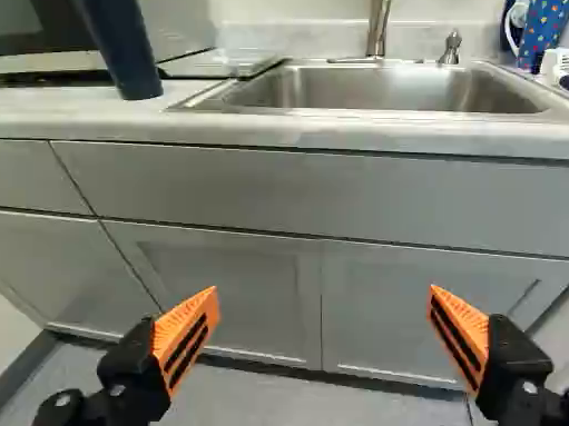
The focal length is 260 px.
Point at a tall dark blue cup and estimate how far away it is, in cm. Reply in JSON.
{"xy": [119, 36], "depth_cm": 38.0}
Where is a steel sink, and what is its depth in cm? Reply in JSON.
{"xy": [400, 90], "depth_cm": 67.8}
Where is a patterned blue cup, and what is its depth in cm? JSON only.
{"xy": [543, 29], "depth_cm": 53.9}
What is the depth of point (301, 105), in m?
0.73
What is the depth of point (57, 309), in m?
0.78
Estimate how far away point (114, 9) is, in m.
0.36
